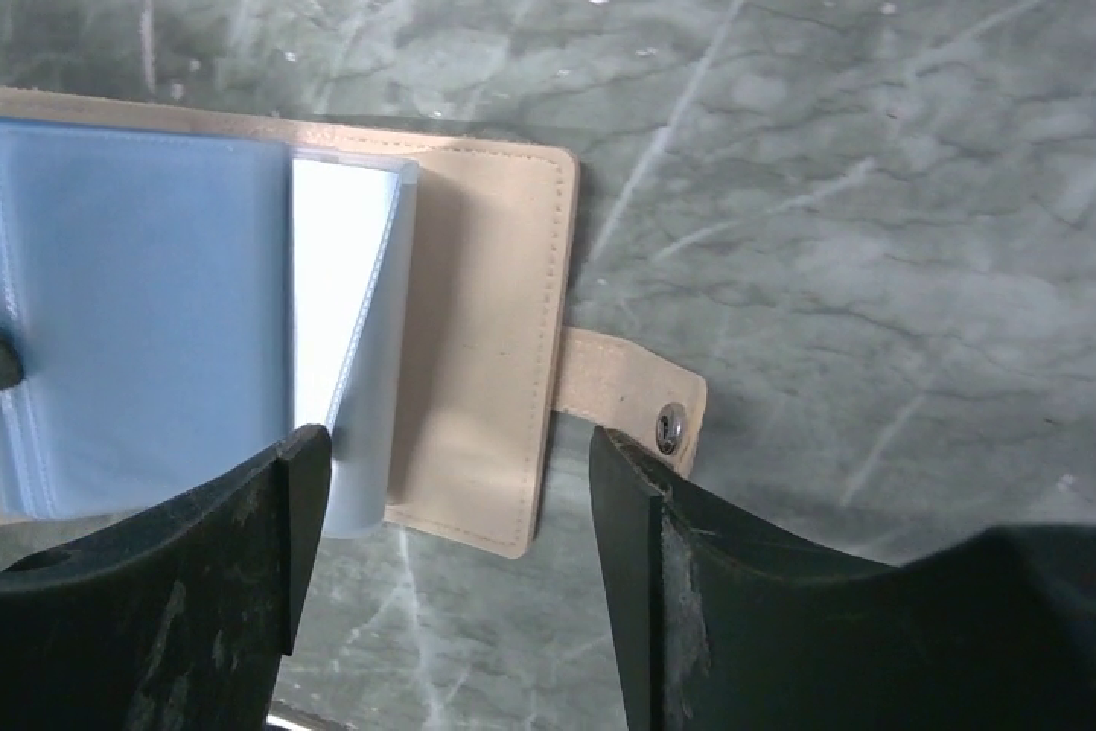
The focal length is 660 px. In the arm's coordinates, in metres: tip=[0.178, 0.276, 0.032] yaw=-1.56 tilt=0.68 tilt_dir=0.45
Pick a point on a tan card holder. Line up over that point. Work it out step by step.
Tan card holder: pixel (501, 366)
Going straight down, the gripper lands at: (492, 411)
Offset right in the picture ≈ 0.002 m
Offset up in the picture ≈ 0.012 m
Picture right, in the arm's axes = (cos(yaw), sin(yaw)) = (cos(-1.56), sin(-1.56)) = (0.011, -1.000)
Picture up, in the arm's axes = (-sin(yaw), cos(yaw)) = (1.000, 0.011)
Move = offset right × picture right + offset up × picture up = 0.002 × (0.011, -1.000) + 0.012 × (1.000, 0.011) = (0.012, -0.002) m
New position = tip + move = (0.178, 0.276) + (0.012, -0.002) = (0.190, 0.274) m
Length of the move = √(0.012² + (-0.002)²) = 0.012 m
Lined up before the move (within 0.02 m)? 0.012 < 0.02, so yes
